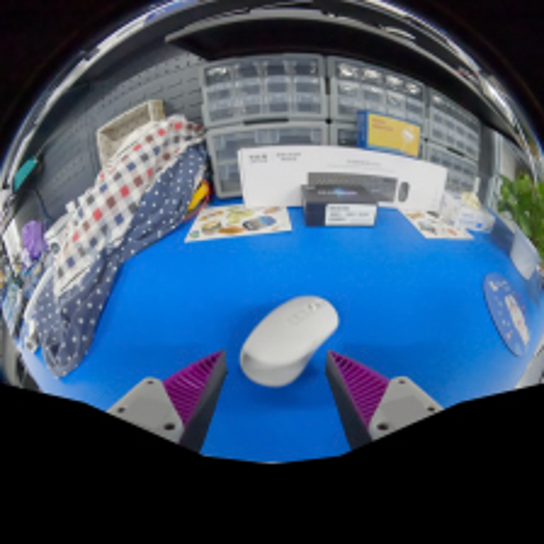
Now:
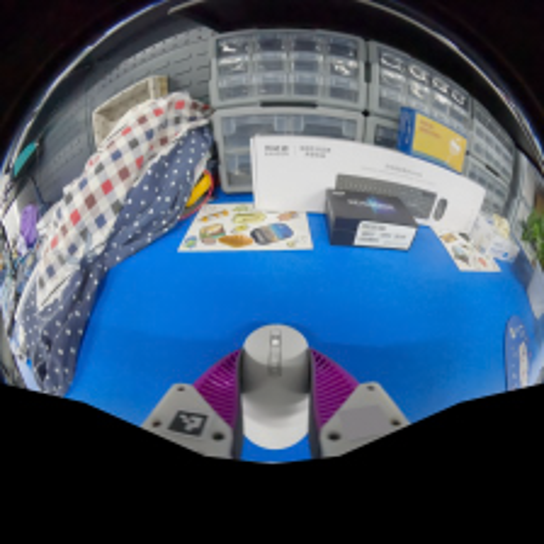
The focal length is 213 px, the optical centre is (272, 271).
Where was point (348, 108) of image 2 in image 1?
[313, 118]
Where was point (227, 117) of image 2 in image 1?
[217, 135]
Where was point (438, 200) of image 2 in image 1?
[399, 184]
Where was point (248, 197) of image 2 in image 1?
[239, 200]
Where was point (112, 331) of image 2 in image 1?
[131, 302]
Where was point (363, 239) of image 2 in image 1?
[332, 219]
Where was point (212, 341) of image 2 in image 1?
[216, 295]
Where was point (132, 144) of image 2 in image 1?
[143, 158]
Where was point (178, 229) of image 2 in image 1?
[183, 227]
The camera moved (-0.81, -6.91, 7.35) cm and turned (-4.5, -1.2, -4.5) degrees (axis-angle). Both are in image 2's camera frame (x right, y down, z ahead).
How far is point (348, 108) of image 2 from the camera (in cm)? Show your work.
Same point in image 1: (313, 118)
Lens distortion: too large to triangulate
Estimated depth: about 27.6 cm
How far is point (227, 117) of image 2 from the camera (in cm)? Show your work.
Same point in image 1: (217, 135)
Lens distortion: too large to triangulate
Estimated depth: about 31.0 cm
